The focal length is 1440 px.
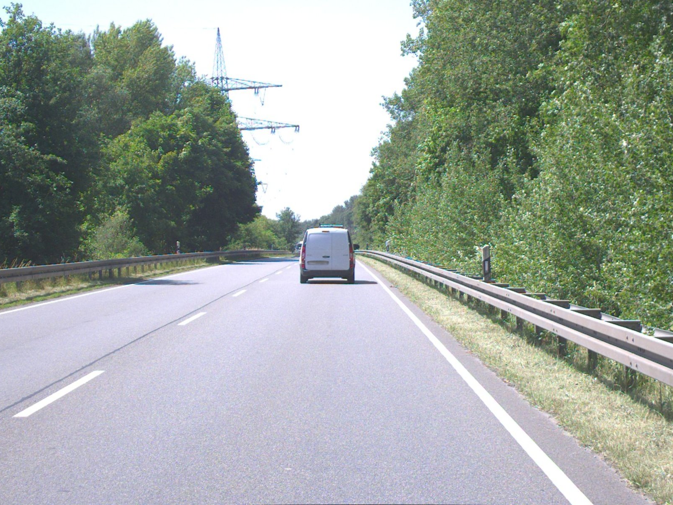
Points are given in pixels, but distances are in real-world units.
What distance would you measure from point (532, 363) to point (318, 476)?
7.26m

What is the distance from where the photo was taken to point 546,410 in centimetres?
1240

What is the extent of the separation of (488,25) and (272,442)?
3665cm

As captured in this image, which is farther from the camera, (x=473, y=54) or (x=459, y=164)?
(x=459, y=164)

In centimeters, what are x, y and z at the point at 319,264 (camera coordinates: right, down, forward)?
(-53, 35, 4456)

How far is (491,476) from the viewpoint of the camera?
904cm

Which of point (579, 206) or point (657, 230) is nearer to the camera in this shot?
point (657, 230)

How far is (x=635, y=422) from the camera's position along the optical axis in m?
11.1

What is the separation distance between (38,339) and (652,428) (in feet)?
38.6

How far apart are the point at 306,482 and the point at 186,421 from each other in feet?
9.40

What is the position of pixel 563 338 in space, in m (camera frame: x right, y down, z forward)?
(2.65, 1.01, 16.84)

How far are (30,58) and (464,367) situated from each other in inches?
1319

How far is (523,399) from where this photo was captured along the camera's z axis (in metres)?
13.2

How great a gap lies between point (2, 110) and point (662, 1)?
100 feet

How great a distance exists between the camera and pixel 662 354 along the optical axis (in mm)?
10253

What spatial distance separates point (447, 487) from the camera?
28.6 feet

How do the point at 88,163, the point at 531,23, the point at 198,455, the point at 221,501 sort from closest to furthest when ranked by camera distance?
1. the point at 221,501
2. the point at 198,455
3. the point at 531,23
4. the point at 88,163

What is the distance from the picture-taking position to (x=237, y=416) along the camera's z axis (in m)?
12.0

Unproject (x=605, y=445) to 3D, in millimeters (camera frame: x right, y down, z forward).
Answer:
(1897, 1351, 10125)

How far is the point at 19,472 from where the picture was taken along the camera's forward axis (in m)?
9.18

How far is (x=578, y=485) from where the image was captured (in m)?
8.72

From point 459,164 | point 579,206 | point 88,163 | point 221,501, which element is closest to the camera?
point 221,501

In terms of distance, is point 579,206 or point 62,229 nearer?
point 579,206
